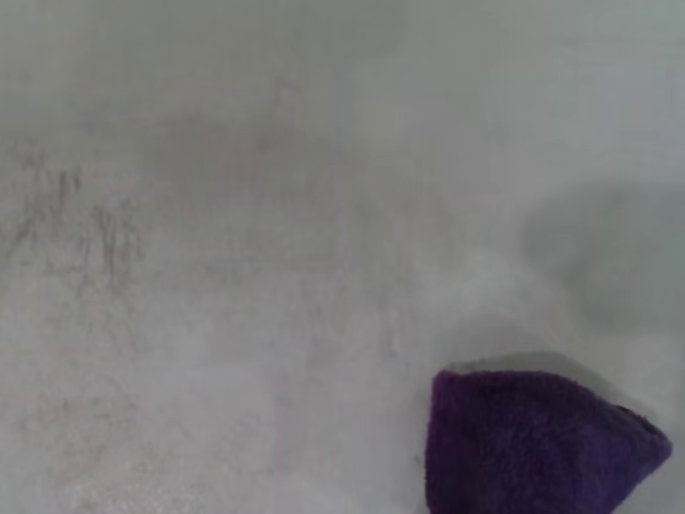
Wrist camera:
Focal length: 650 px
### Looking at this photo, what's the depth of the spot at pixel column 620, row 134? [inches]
Roughly 8.8 in

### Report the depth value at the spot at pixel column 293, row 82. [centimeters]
Roughly 22.9 cm

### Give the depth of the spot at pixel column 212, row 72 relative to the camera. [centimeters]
Roughly 23.0 cm

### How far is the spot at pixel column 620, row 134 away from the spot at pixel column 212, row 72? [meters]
Roughly 0.143 m

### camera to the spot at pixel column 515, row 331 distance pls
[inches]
Roughly 8.3 in

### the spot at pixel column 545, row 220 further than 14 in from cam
No

